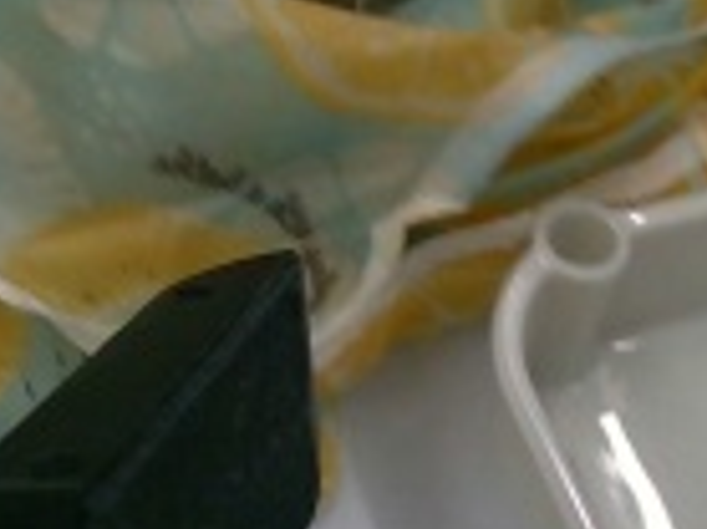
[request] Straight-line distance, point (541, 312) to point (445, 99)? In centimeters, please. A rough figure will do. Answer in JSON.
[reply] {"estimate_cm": 4}
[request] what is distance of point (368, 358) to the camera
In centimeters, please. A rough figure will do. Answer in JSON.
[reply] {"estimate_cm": 20}
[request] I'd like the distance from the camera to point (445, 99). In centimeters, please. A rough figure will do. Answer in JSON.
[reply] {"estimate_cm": 17}
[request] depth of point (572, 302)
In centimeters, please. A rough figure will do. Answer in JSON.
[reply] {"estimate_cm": 19}
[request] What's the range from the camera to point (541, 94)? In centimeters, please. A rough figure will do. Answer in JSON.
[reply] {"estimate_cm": 17}
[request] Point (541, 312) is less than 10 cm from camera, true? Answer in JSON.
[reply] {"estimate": false}
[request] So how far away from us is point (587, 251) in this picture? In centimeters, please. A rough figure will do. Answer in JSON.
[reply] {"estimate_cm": 19}
